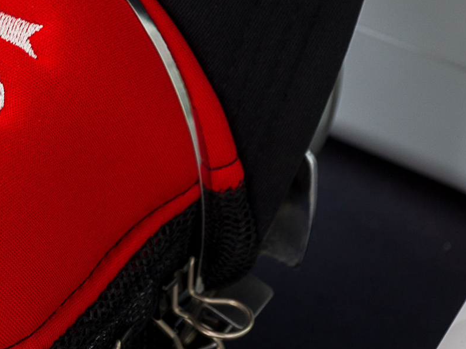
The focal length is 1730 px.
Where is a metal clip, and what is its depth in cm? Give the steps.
Position in the image: (212, 308)
Edges: (172, 285), (248, 332)
Apparent size = sqrt((248 - 172)^2 + (332 - 285)^2) = 89 px
True size: about 2.4 cm
Distance from the camera = focal length * true size / apparent size = 1730 * 2.4 / 89 = 46.7 cm
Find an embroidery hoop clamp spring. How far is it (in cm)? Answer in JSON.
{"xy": [197, 323], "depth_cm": 45.3}
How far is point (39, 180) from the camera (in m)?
0.374
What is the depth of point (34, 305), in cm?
37.3
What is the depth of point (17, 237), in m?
0.370
